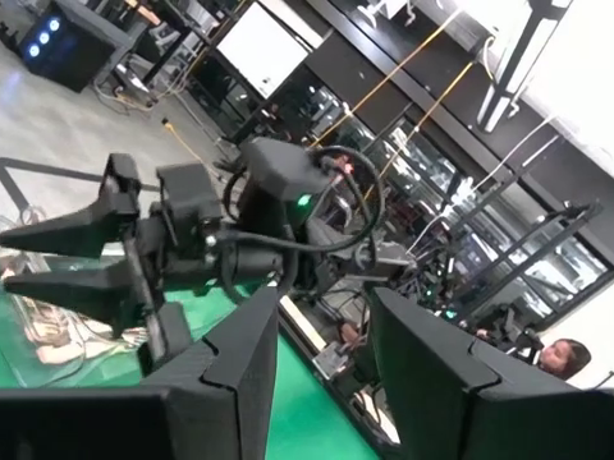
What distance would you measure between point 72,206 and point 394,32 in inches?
159.91

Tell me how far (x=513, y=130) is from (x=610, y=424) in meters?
5.07

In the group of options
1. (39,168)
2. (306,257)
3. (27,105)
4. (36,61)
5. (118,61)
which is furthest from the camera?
(118,61)

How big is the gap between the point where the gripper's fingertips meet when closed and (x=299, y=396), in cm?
68.9

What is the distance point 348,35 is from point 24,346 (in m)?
5.08

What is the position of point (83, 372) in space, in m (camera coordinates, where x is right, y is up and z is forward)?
(-0.234, -0.150, 0.419)

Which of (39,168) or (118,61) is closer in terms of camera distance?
(39,168)

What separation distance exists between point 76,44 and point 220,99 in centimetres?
240.5

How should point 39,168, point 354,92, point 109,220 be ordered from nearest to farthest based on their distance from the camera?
1. point 109,220
2. point 39,168
3. point 354,92

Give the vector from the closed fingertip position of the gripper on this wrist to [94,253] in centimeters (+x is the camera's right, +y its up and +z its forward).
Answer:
(-16.9, 0.2, 20.0)

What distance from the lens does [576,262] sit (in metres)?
4.39

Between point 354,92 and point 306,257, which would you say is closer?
point 306,257

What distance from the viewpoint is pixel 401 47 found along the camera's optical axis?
473.0 centimetres

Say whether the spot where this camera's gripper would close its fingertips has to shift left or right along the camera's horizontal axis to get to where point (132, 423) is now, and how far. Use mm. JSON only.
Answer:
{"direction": "left", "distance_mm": 20}

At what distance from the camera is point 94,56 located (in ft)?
9.88

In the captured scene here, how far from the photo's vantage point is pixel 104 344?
1.501 ft

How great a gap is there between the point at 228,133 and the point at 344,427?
15.573 ft

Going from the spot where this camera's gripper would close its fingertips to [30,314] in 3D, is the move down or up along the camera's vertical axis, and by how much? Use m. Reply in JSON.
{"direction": "down", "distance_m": 0.066}

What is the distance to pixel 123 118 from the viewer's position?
349.1 cm

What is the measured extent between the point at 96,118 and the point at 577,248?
474.3cm

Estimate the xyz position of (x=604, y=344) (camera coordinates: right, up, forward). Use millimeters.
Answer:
(2790, -1078, 3987)

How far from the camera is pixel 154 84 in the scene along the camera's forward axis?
4558 millimetres

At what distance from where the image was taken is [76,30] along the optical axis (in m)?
2.77

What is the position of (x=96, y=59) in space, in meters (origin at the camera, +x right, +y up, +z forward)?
(-1.586, 1.286, 3.037)

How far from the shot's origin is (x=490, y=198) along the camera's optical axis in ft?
14.71

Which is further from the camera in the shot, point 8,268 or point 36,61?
point 36,61

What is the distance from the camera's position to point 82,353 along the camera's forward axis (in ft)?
1.41
